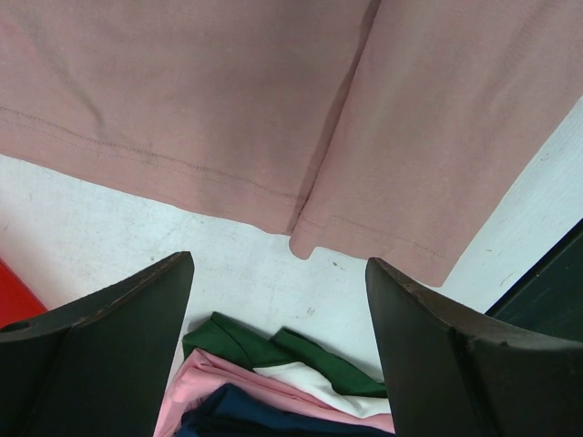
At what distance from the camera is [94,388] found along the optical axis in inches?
3.07

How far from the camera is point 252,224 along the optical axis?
0.804 feet

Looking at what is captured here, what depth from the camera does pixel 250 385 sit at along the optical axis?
29.3cm

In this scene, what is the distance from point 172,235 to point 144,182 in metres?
0.043

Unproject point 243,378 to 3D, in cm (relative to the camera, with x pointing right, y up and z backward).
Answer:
(-3.8, -13.0, -29.8)

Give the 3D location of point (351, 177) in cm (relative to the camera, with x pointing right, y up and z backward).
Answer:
(3.9, 2.8, -22.5)

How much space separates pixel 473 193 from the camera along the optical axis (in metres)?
0.234

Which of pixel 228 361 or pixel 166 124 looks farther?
pixel 228 361

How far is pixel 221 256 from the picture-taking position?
0.861ft

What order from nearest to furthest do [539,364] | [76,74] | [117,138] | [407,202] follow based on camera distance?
[539,364]
[76,74]
[117,138]
[407,202]

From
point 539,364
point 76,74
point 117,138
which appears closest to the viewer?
point 539,364

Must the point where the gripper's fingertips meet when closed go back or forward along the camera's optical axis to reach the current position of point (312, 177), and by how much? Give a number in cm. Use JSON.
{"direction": "forward", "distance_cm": 7.5}

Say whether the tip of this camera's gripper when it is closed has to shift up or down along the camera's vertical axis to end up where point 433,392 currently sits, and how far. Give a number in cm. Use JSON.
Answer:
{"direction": "down", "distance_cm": 2.1}

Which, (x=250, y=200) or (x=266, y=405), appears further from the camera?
(x=266, y=405)

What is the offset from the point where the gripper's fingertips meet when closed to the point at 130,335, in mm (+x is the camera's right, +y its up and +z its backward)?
(-37, -13, 55)

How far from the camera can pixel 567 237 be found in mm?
256

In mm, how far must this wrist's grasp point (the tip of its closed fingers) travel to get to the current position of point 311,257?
118

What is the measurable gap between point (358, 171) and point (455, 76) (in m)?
0.074

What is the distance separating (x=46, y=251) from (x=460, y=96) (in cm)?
29.2

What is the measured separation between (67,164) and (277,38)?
148mm

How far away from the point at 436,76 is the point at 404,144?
0.041m

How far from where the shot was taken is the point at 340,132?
0.205m

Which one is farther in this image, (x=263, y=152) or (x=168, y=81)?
(x=263, y=152)

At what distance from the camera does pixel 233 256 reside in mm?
263

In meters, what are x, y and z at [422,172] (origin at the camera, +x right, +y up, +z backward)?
(0.083, 0.032, -0.225)

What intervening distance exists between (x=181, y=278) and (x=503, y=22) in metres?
0.196

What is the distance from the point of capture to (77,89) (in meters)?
0.195
